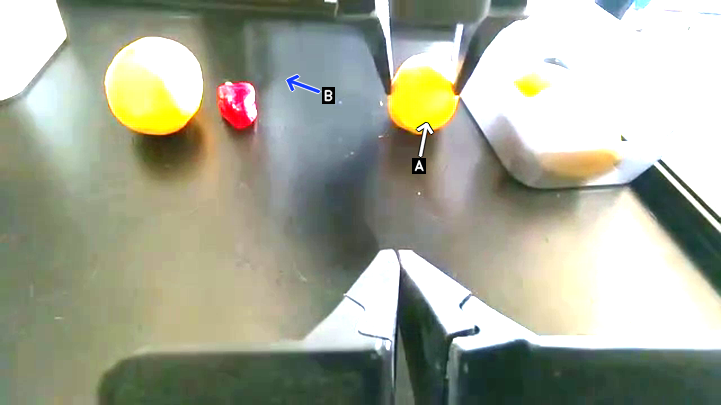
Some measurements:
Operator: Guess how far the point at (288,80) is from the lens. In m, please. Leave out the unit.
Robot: 0.335
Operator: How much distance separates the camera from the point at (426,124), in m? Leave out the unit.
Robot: 0.285
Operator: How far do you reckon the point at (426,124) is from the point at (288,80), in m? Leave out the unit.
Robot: 0.138
